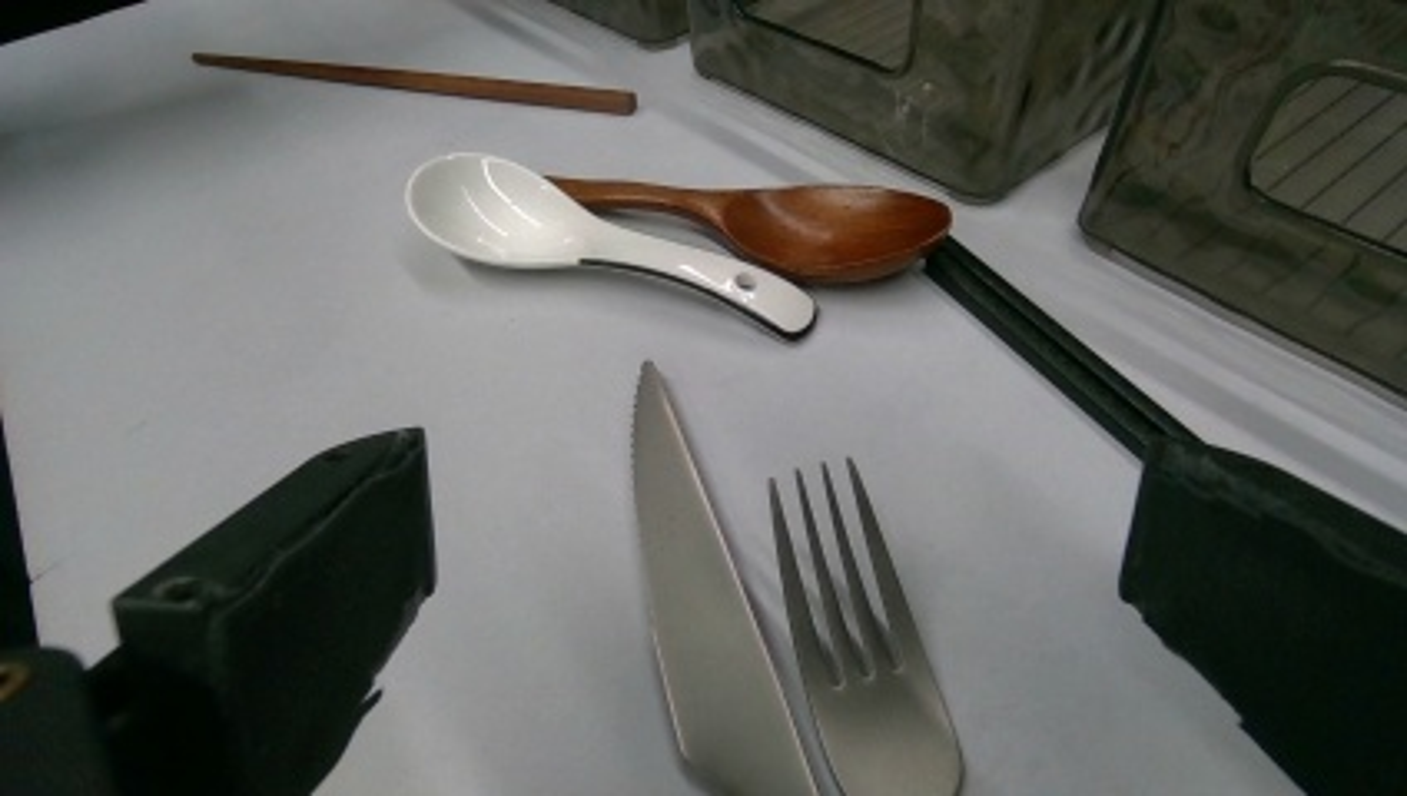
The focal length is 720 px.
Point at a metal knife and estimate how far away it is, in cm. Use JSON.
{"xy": [735, 731], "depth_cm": 12.9}
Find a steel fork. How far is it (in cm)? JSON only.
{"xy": [871, 688], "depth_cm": 13.3}
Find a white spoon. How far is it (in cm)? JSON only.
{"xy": [489, 210], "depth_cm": 22.9}
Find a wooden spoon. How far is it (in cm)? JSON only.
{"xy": [827, 233], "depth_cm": 20.1}
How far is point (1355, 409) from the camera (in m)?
0.161
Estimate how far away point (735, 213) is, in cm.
21.3
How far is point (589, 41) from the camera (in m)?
0.334
